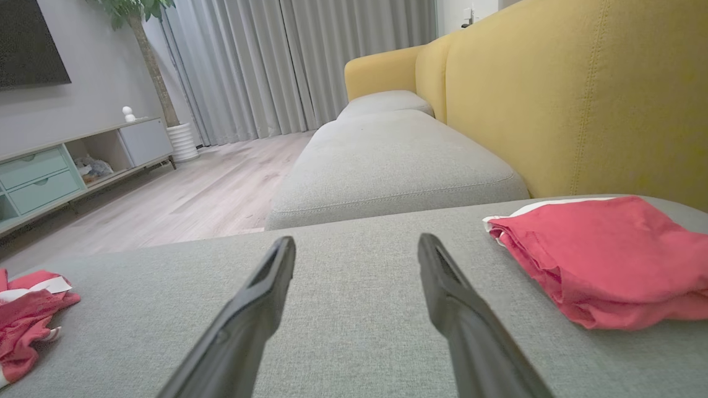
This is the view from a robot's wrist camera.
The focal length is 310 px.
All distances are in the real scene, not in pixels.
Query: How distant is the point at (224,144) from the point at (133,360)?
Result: About 3.899m.
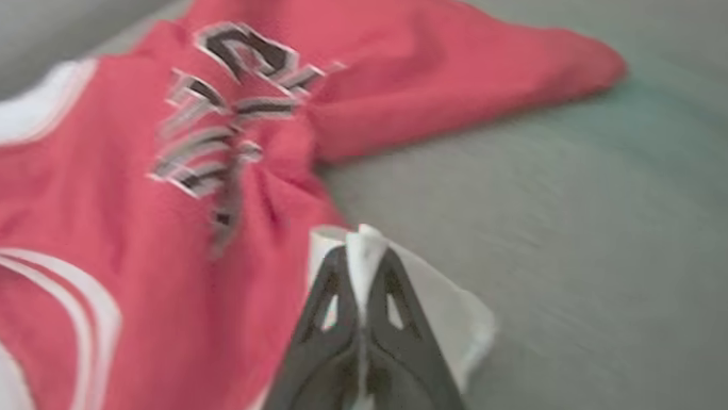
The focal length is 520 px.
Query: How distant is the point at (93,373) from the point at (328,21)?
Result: About 0.240m.
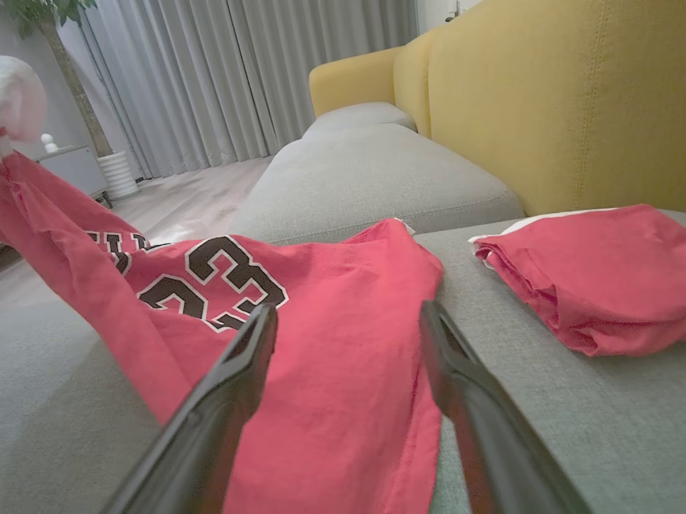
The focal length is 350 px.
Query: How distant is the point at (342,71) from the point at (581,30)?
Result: About 2.387m.
